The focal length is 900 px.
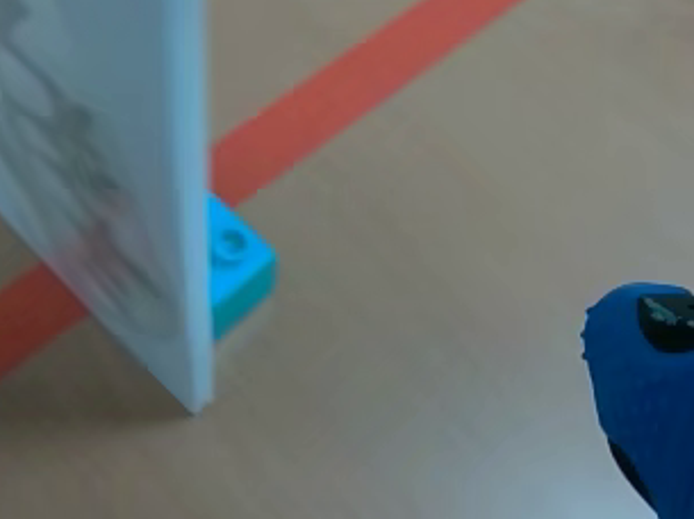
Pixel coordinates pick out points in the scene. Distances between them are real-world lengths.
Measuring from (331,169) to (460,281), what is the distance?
0.161 feet

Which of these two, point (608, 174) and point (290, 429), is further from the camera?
point (608, 174)

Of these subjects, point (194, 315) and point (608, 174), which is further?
point (608, 174)

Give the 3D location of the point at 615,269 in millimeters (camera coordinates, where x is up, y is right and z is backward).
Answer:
(-3, 72, -242)

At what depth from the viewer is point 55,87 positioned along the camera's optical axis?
0.136 m

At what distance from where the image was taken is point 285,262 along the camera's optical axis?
0.238 metres

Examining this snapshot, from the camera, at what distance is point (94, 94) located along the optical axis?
0.126 meters

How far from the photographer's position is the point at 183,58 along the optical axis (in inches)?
4.05

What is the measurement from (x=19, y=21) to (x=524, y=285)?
5.93 inches

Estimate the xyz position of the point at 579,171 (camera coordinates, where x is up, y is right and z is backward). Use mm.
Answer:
(25, 66, -257)

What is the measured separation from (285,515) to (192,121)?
0.120 metres

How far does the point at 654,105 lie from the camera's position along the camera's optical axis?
0.884 ft

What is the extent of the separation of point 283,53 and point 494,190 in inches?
3.06

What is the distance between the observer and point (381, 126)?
0.262 m

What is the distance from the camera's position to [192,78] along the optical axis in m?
0.107

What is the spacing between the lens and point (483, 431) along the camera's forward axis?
0.715 ft

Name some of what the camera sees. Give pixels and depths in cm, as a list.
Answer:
- card [21,26]: 12.9 cm

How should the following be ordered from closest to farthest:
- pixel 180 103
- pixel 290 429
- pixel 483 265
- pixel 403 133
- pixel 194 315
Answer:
pixel 180 103
pixel 194 315
pixel 290 429
pixel 483 265
pixel 403 133
